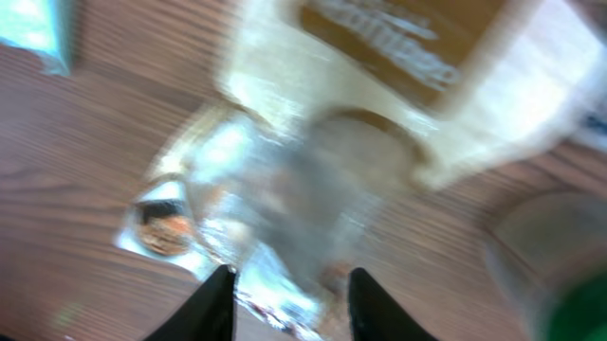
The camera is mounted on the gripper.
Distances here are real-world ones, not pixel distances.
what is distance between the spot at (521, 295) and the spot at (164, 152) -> 0.199 metres
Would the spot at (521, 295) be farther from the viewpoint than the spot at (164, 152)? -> No
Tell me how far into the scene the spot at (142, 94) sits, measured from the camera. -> 0.180 metres
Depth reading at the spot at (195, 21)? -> 0.159 metres
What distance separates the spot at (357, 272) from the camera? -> 0.087 metres
